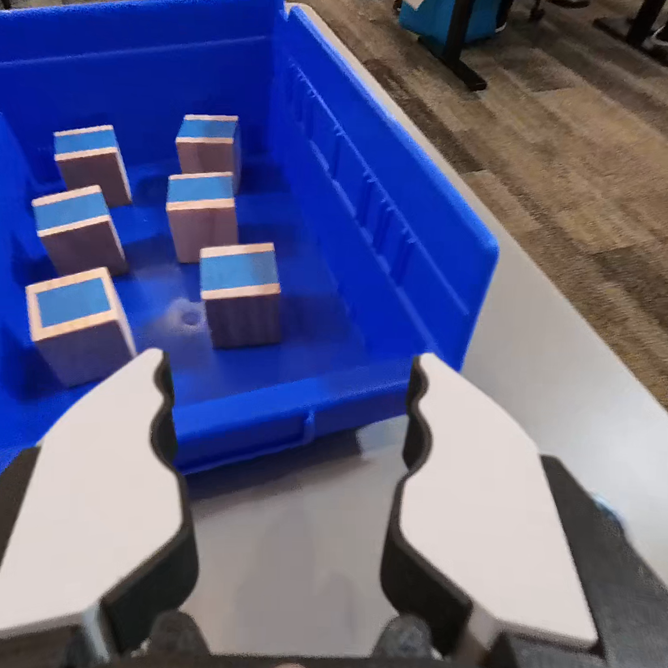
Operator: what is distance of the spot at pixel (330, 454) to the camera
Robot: Estimated at 216 millimeters.
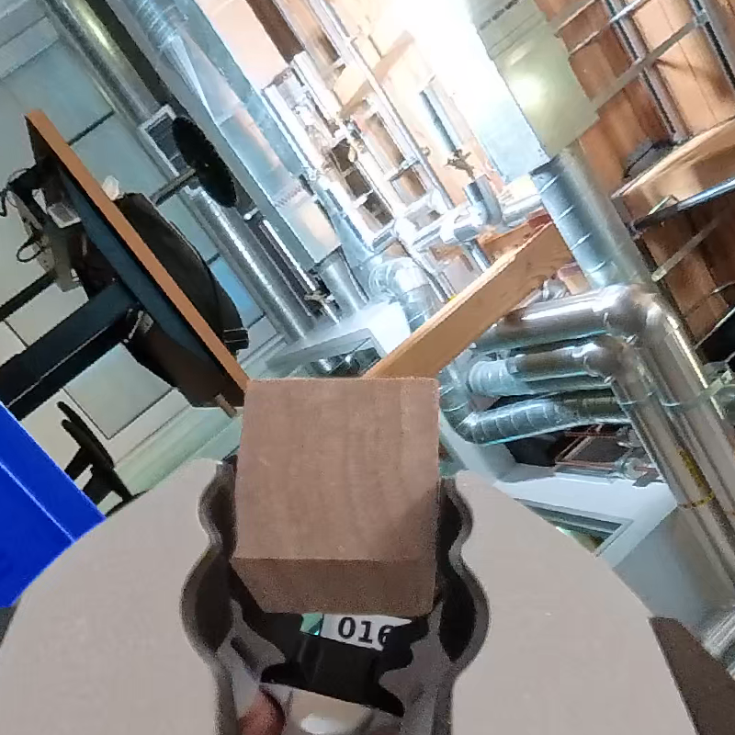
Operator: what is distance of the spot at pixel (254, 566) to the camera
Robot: Estimated at 127 millimeters.
